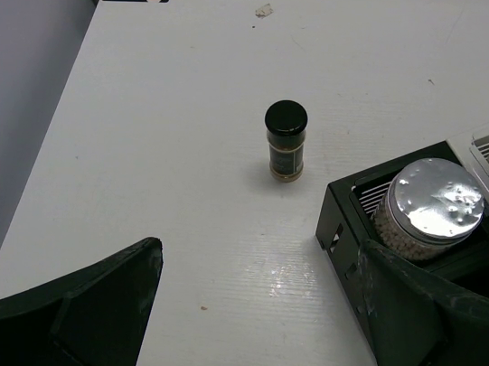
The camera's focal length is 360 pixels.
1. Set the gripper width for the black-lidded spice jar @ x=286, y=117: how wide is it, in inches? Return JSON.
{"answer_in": 1.4}
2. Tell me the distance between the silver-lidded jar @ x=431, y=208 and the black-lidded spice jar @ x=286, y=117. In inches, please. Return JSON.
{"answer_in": 6.6}
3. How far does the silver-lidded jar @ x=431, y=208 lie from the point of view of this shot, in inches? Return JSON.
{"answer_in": 8.7}
